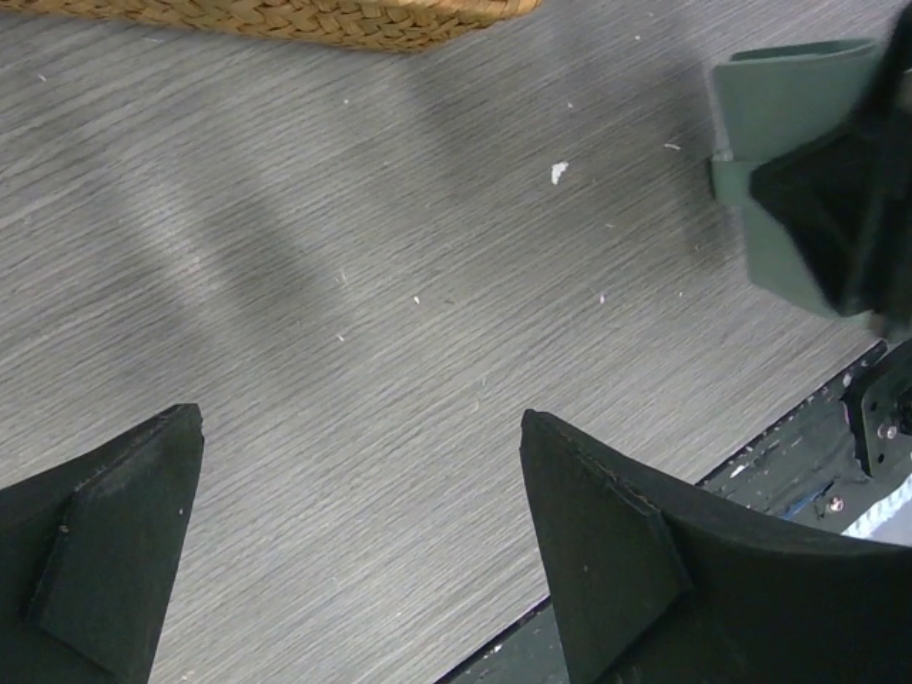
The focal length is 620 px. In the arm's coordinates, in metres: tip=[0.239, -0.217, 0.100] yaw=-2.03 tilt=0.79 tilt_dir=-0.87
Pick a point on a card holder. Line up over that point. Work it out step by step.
Card holder: at (785, 107)
Spot straight below the gripper: (272, 357)
Offset right in the image ≈ 0.185 m
Offset up in the image ≈ 0.094 m
Image right, in the arm's axes = (cos(yaw), sin(yaw)) = (cos(-2.03), sin(-2.03)) = (-0.443, -0.896)
Image up, in the arm's axes = (-sin(yaw), cos(yaw)) = (0.896, -0.443)
Move = offset right × image right + offset up × image up = 0.185 × (-0.443, -0.896) + 0.094 × (0.896, -0.443) = (0.002, -0.207) m
New position = tip + move = (0.239, -0.217) + (0.002, -0.207) = (0.241, -0.424) m
Distance to move = √(0.002² + (-0.207)²) = 0.207 m
Lined up before the move (within 0.02 m)? 0.207 ≥ 0.02, so no
